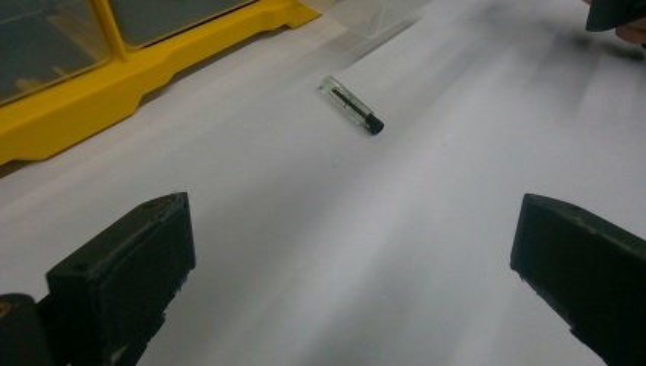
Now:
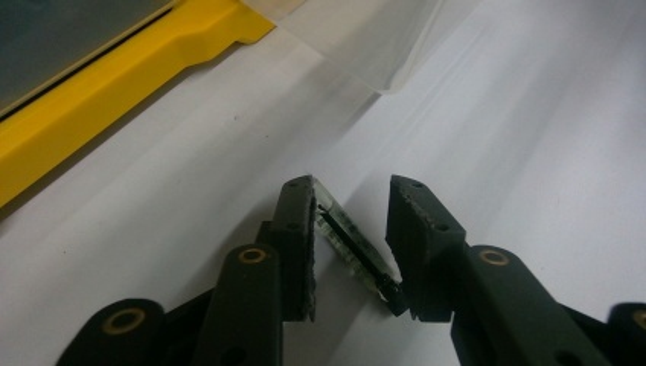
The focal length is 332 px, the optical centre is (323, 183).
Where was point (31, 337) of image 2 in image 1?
[184, 129]
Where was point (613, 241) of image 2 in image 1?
[497, 122]
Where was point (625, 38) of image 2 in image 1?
[508, 44]
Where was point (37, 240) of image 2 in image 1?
[183, 94]
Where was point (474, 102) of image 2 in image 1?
[420, 62]
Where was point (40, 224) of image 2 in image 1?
[184, 89]
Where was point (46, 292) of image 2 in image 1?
[190, 114]
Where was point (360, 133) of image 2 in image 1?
[355, 68]
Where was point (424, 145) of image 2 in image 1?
[391, 76]
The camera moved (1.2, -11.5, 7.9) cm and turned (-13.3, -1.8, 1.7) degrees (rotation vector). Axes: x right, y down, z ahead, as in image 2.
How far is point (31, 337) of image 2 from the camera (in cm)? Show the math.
In image 1: (184, 129)
Lens distortion: small
With the camera's turn undone = (184, 129) rotated by (13.3, 1.8, -1.7) degrees = (185, 51)
Shift in y = 51 − 337 = -286 px
Pixels from centre = 51 − 183 = -132 px
Depth = (focal length × move down − pixels from centre × move ahead) / shift = (332 × (-11.5) − (-132) × 7.9) / (-286) = (-3818 − (-1042.8)) / (-286) = -2775.2 / (-286) = 9.7 cm
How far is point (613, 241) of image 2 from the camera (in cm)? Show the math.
In image 1: (497, 122)
Lens distortion: small
With the camera's turn undone = (497, 122) rotated by (13.3, 1.8, -1.7) degrees = (521, 29)
Shift in y = 29 − 241 = -212 px
Pixels from centre = 29 − 183 = -154 px
Depth = (focal length × move down − pixels from centre × move ahead) / shift = (332 × (-11.5) − (-154) × 7.9) / (-212) = (-3818 − (-1216.6)) / (-212) = -2601.4 / (-212) = 12.3 cm
